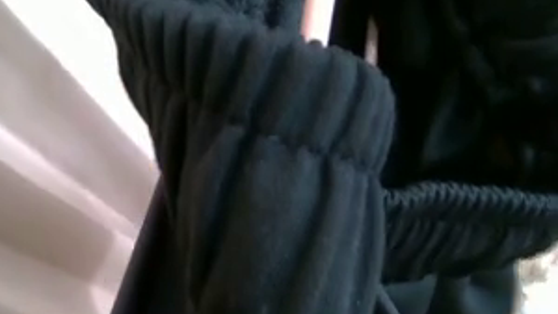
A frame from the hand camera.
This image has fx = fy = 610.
Question: Which of the spot at pixel <43, 110> and the spot at pixel <103, 281> is the camera farther from?
Answer: The spot at pixel <103, 281> is the more distant one.

Question: Find the depth of the spot at pixel <10, 119>.
Answer: 895mm or so.

Question: Say which is nearer to the lens: the spot at pixel <101, 177> or the spot at pixel <8, 75>.
Answer: The spot at pixel <8, 75>, by the look of it.

Question: Estimate the distance that separates the spot at pixel <114, 162> and the spot at pixel <43, 110>.
Answer: That's roughly 216mm.

